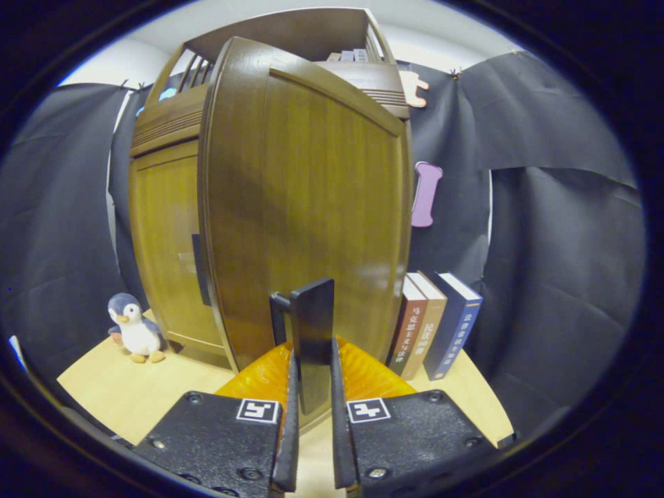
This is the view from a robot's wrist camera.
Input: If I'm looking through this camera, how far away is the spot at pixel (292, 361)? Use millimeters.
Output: 109 millimeters
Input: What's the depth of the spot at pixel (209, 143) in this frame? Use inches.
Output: 3.7 inches
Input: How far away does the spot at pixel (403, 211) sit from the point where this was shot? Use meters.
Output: 0.305 meters
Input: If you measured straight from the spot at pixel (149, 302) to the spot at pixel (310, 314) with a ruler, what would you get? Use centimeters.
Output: 53.5 centimeters
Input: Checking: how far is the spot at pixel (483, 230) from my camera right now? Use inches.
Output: 34.0 inches
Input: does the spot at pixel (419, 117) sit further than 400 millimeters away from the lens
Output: yes
